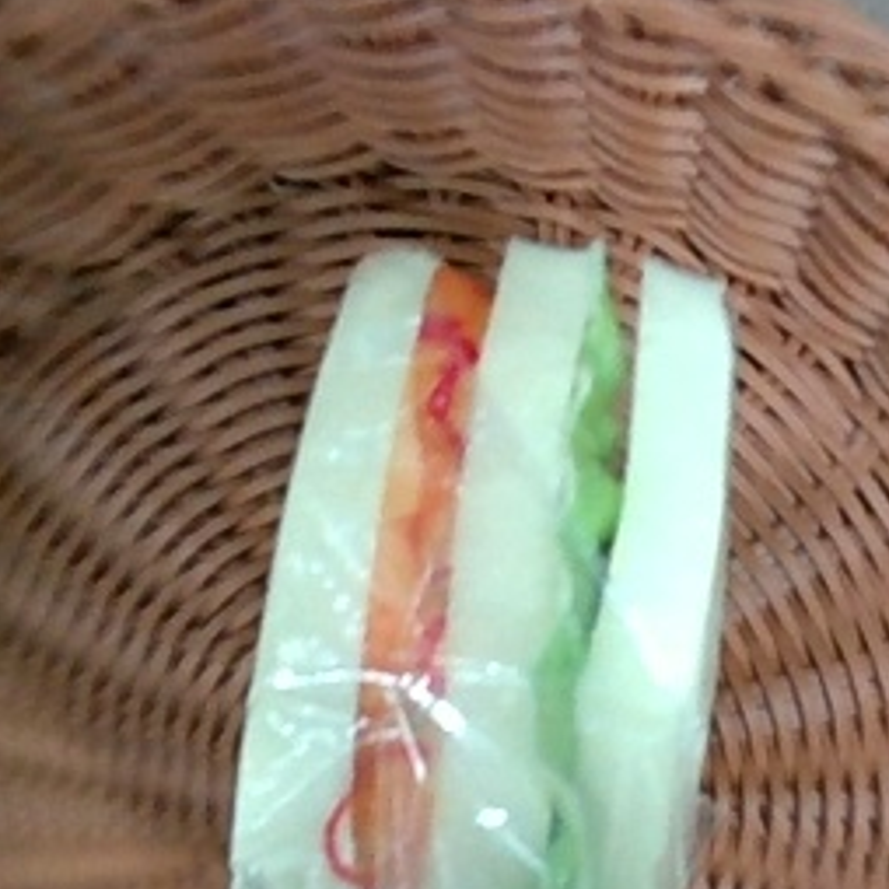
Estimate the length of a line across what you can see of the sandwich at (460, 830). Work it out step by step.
Physical span ≈ 4.4 cm
Edges: (237, 800), (688, 861)
Span in the image = sqrt((688 - 237)^2 + (861 - 800)^2) = 455 px
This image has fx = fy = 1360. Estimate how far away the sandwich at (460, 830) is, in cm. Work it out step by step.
Depth = focal length * physical span / span in the image = 1360 * 4.4 / 455 = 13.2 cm
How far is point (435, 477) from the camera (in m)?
0.14
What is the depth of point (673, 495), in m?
0.14
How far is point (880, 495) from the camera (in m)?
0.24
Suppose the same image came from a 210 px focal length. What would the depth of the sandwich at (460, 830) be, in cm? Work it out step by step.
Depth = focal length * physical span / span in the image = 210 * 4.4 / 455 = 2.0 cm
